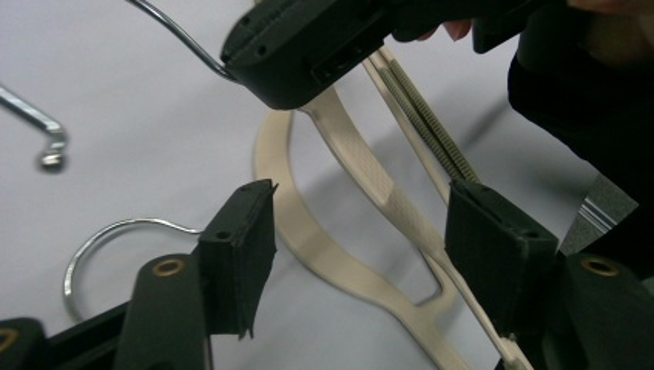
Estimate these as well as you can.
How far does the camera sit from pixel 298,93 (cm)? It's roughly 9.5 cm from the lens.
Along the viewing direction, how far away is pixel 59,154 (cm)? About 15.1 cm from the camera.
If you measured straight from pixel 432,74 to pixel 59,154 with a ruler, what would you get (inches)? Looks like 9.3 in.
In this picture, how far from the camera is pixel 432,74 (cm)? Close to 25.1 cm.
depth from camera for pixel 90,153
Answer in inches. 6.1 in, roughly.
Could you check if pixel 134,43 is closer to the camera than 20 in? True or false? true
